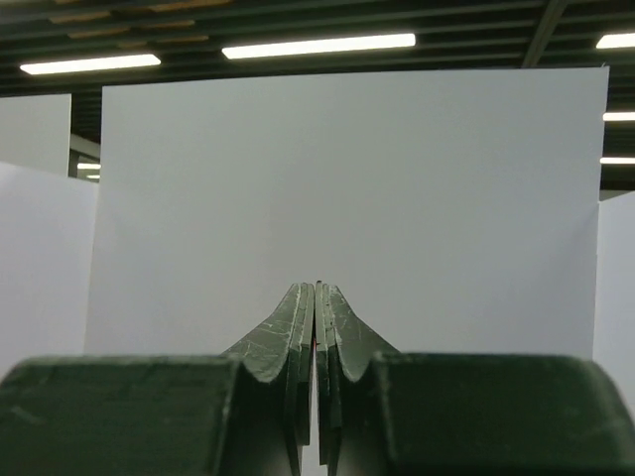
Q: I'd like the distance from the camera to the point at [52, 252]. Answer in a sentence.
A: That's 93.3 cm.
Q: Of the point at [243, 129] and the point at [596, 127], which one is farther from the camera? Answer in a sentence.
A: The point at [243, 129] is further away.
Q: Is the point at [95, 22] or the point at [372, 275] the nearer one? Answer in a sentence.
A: The point at [372, 275] is the nearer one.
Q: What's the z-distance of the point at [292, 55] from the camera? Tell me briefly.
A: Looks like 257.1 cm.
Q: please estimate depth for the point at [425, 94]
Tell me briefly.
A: Somewhere near 83.7 cm.
